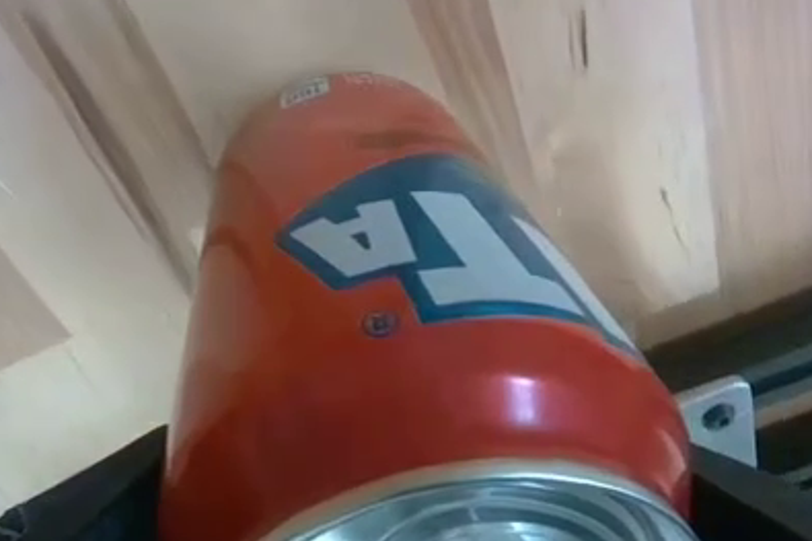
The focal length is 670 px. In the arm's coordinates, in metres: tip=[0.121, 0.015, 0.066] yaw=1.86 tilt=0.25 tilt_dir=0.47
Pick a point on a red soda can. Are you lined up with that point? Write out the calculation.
Red soda can: at (418, 418)
Spot straight below the gripper: (422, 461)
Gap right in the picture ≈ -0.006 m
Gap up in the picture ≈ 0.036 m
Picture right, in the arm's axes = (cos(yaw), sin(yaw)) = (cos(1.86), sin(1.86)) = (-0.285, 0.958)
Picture up, in the arm's axes = (-sin(yaw), cos(yaw)) = (-0.958, -0.285)
Move = gap right * picture right + gap up * picture up = -0.006 * (-0.285, 0.958) + 0.036 * (-0.958, -0.285) = (-0.033, -0.016) m
Goal = tip + move = (0.121, 0.015) + (-0.033, -0.016) = (0.088, -0.001) m
Distance to move = sqrt((-0.033)^2 + (-0.016)^2) = 0.037 m
Lined up (within 0.02 m)? 0.037 >= 0.02, so no
